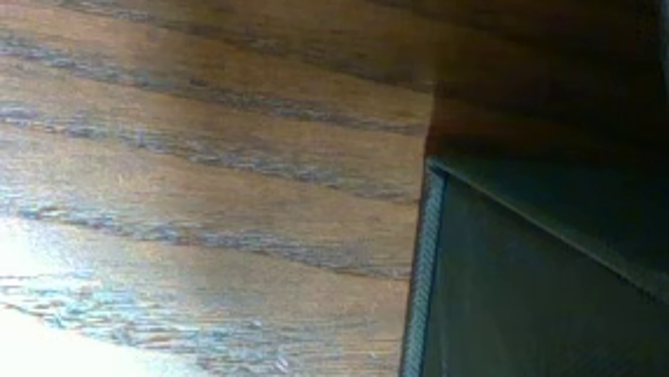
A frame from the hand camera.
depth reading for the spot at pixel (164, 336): 14.0 cm.
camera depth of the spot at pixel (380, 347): 14.8 cm.
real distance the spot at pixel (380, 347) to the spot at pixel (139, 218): 5.0 cm.
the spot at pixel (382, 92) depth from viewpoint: 13.7 cm.
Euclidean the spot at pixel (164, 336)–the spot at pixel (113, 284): 1.3 cm.
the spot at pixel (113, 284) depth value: 13.7 cm.
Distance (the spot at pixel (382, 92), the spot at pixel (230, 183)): 3.1 cm.
